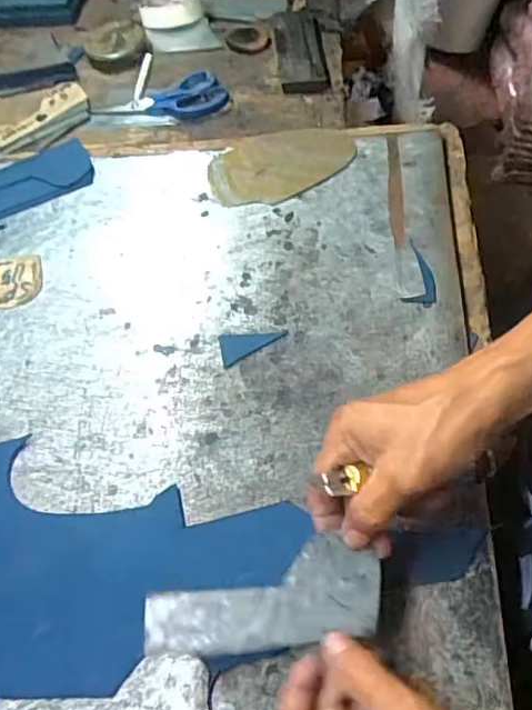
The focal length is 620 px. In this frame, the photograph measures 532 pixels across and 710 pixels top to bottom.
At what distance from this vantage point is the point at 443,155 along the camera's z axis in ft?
1.92

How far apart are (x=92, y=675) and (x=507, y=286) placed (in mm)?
1535

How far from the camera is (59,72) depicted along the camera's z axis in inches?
29.95

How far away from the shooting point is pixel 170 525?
0.44m

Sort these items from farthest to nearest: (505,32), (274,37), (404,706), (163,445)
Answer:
(505,32), (274,37), (163,445), (404,706)

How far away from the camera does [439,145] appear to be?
0.59m

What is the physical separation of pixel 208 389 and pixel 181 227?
18.2 centimetres

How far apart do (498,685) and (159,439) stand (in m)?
0.28

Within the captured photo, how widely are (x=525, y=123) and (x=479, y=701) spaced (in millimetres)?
1615

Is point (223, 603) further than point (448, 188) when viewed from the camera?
No

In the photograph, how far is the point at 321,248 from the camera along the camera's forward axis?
0.55m

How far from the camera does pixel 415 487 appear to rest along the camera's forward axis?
1.076 feet

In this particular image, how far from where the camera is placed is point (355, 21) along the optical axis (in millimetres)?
1121

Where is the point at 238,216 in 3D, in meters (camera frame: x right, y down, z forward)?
(-0.026, -0.133, 0.590)

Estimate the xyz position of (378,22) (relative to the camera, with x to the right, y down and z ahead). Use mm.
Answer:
(208, -618, 1126)

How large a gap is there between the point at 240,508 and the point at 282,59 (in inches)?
21.83

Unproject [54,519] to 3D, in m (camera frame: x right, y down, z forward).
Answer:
(-0.150, 0.116, 0.455)

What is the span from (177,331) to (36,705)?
10.95 inches

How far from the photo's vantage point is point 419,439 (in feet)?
1.08

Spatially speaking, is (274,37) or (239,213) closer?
(239,213)

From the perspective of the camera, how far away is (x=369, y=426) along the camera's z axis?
34.6 cm

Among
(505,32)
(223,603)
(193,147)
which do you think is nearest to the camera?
(223,603)

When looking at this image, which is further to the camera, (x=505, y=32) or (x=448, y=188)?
(x=505, y=32)
